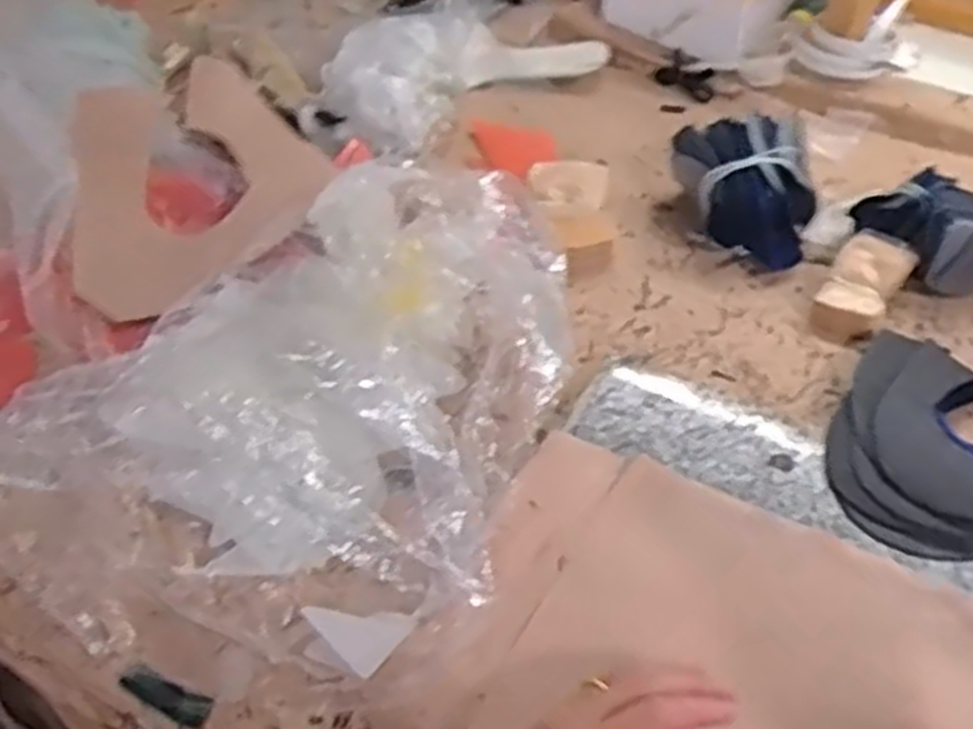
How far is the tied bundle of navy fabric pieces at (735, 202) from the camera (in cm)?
79.7
